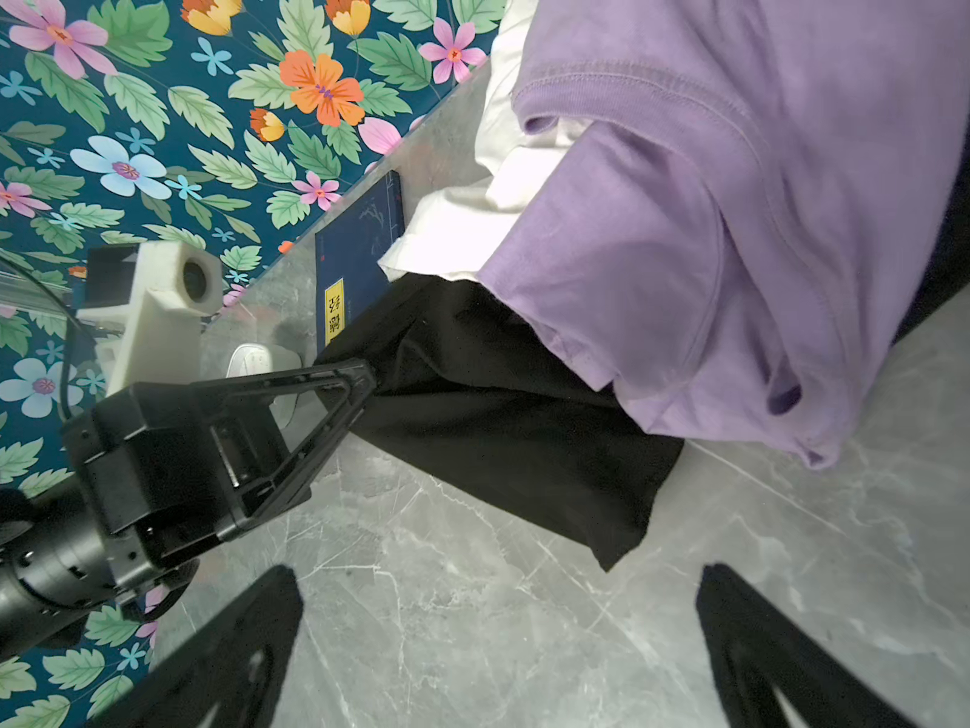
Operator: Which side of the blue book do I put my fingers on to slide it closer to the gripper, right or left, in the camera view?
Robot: left
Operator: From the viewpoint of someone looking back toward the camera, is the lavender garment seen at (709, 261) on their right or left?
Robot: left
